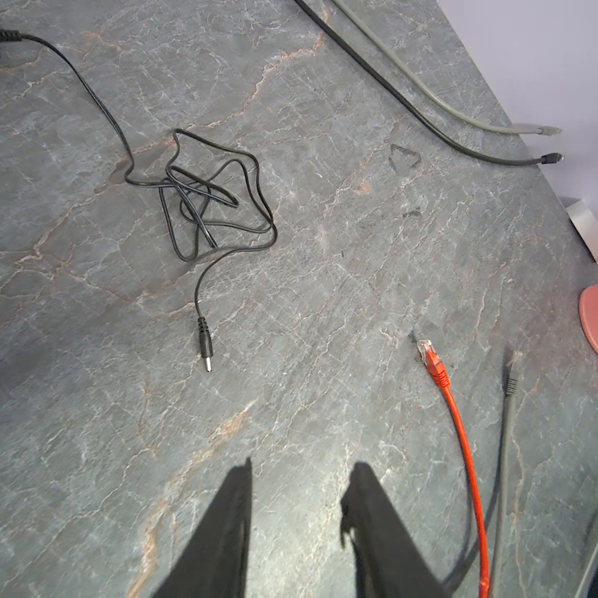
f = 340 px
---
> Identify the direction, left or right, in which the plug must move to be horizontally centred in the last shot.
right
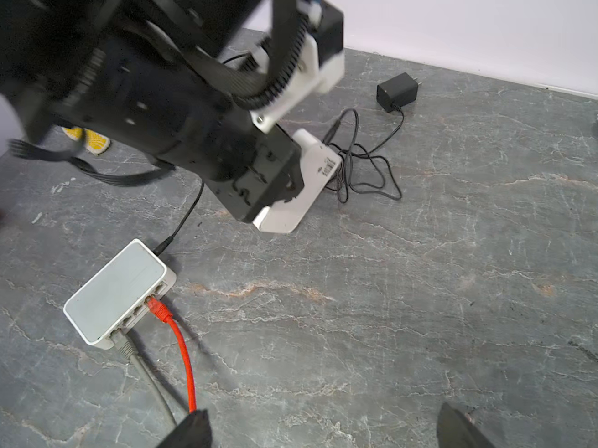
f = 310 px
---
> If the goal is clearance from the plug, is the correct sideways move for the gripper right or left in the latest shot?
left
